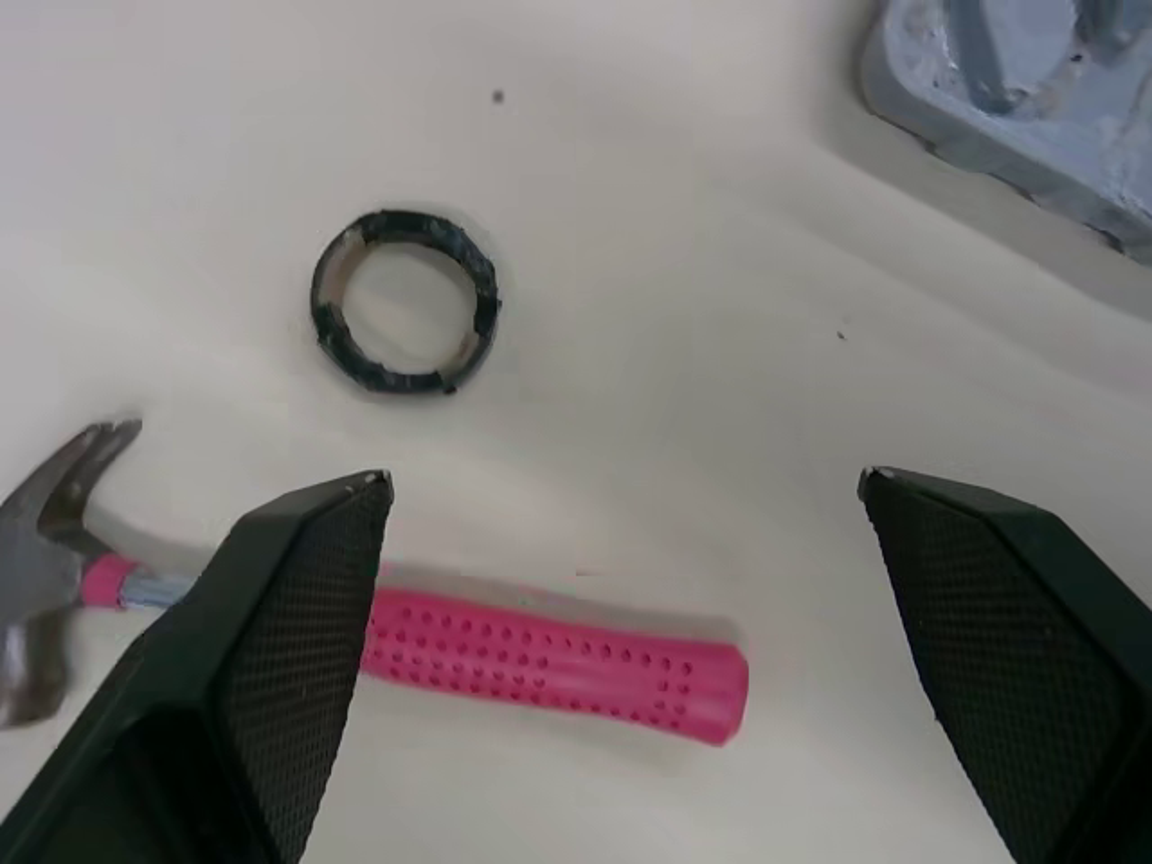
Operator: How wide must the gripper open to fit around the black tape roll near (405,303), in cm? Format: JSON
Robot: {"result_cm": 4.4}
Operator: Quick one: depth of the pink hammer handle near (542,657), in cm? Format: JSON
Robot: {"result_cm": 16.2}
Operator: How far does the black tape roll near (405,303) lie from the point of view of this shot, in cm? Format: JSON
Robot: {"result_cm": 17.0}
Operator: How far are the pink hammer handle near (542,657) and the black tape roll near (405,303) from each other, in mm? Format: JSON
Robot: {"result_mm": 90}
